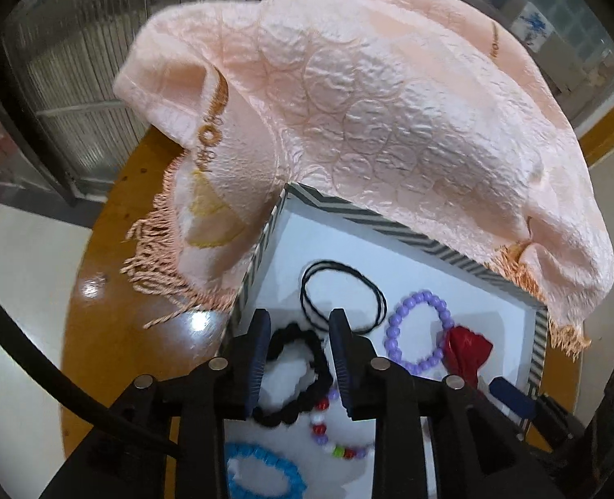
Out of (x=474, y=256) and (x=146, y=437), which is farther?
(x=474, y=256)

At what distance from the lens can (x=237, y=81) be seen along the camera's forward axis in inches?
5.06

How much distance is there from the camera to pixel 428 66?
0.112 m

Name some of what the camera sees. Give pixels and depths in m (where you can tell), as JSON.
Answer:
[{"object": "brown table", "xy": [109, 305], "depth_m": 0.137}, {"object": "black scrunchie", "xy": [297, 374], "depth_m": 0.149}, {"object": "thin black hair ties", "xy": [342, 300]}]

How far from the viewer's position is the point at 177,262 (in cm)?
15.5

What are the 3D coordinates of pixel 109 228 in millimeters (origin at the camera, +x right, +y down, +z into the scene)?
(-157, -17, 153)

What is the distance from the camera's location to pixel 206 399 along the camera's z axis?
2.35 inches

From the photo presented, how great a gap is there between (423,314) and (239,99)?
0.648 ft

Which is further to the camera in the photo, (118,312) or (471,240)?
(471,240)

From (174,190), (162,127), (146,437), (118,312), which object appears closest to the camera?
(146,437)

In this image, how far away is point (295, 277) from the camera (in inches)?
6.61

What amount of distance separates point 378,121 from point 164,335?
193mm

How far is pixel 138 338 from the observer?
136 millimetres

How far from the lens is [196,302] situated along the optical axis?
15.2cm

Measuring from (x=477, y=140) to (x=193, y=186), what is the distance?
173 millimetres

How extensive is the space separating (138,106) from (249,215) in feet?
0.331

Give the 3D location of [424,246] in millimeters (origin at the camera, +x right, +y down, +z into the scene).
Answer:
(87, -2, 172)

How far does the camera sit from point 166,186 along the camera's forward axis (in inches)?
6.76
